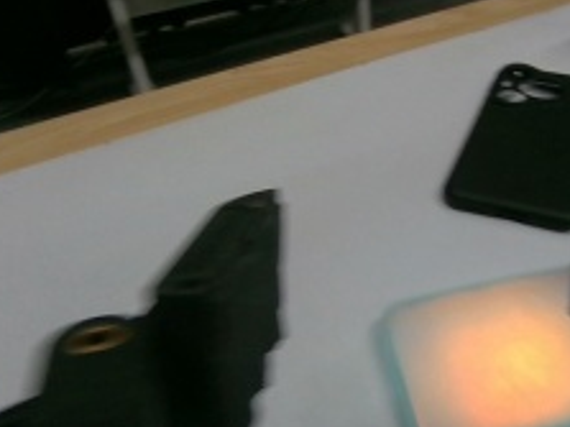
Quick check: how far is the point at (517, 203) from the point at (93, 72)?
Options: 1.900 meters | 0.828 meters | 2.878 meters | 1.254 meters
1.900 meters
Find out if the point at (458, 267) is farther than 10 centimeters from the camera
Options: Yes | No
Yes
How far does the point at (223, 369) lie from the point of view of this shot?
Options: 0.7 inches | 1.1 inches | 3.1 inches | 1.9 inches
3.1 inches
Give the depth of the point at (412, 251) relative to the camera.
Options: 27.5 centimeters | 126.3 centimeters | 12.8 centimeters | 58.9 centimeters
27.5 centimeters
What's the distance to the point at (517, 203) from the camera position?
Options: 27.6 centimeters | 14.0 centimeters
27.6 centimeters
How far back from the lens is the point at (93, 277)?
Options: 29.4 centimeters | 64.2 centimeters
29.4 centimeters
